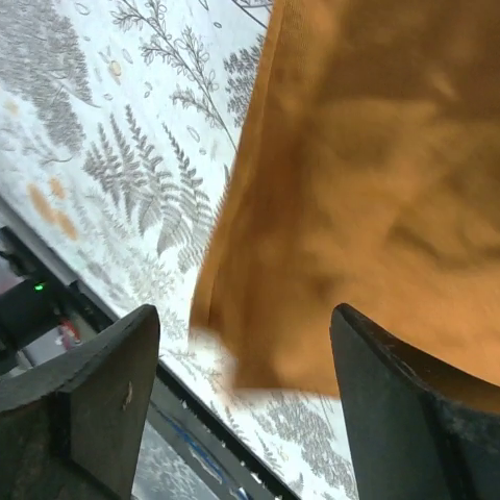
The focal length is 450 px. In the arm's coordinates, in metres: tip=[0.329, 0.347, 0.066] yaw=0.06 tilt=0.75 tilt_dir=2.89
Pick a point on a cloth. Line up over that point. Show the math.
Cloth: pixel (455, 190)
Spot straight below the gripper: (335, 238)
Error right in the picture ≈ 0.039 m
Error up in the picture ≈ 0.037 m
Picture right, in the arm's axes = (cos(yaw), sin(yaw)) = (cos(0.06), sin(0.06)) = (0.998, 0.060)
Picture up, in the arm's axes = (-sin(yaw), cos(yaw)) = (-0.060, 0.998)
Move = error right × picture right + error up × picture up = 0.039 × (0.998, 0.060) + 0.037 × (-0.060, 0.998) = (0.037, 0.039) m
Goal = tip + move = (0.329, 0.347) + (0.037, 0.039) = (0.366, 0.386) m
Distance to move = √(0.037² + 0.039²) = 0.054 m
Lined up before the move (within 0.02 m)? 0.054 ≥ 0.02, so no
